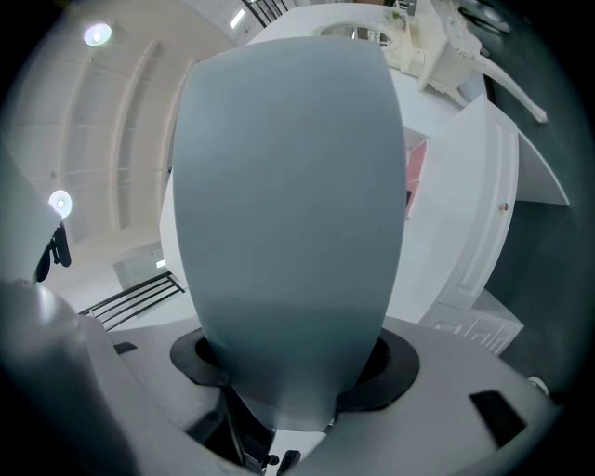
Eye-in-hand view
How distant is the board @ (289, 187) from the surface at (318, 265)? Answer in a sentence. They're about 25 millimetres apart.
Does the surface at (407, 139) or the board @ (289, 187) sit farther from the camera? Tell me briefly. The surface at (407, 139).
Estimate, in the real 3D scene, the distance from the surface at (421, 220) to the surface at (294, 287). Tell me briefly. Approximately 691 millimetres.
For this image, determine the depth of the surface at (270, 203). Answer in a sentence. It's 38 millimetres away.
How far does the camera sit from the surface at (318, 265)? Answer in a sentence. I'd say 43 millimetres.
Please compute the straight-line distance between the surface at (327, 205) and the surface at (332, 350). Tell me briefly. 65 millimetres
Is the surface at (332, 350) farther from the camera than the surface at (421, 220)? no
